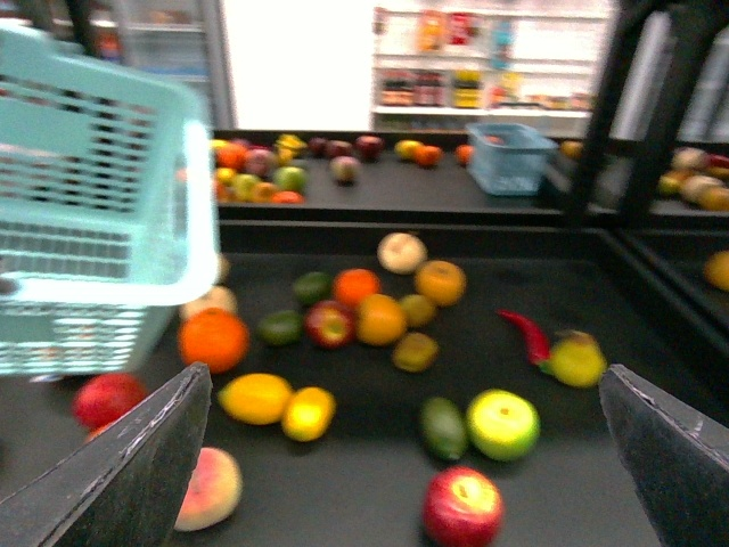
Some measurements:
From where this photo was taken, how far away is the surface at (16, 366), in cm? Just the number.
43.7
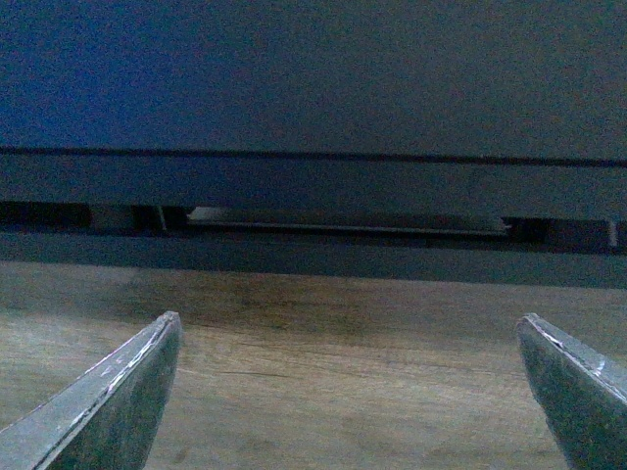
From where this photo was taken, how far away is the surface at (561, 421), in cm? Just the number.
8.4
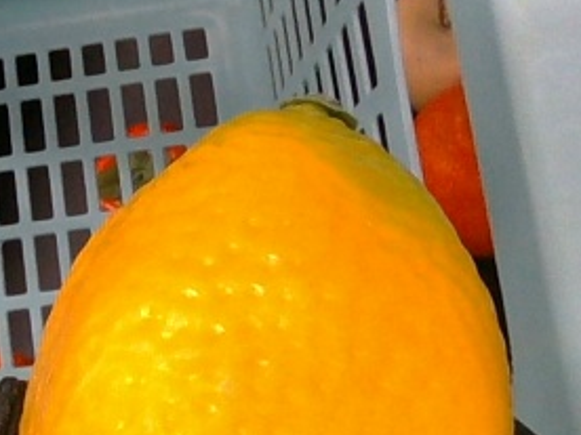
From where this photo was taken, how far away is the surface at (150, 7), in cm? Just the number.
33.7
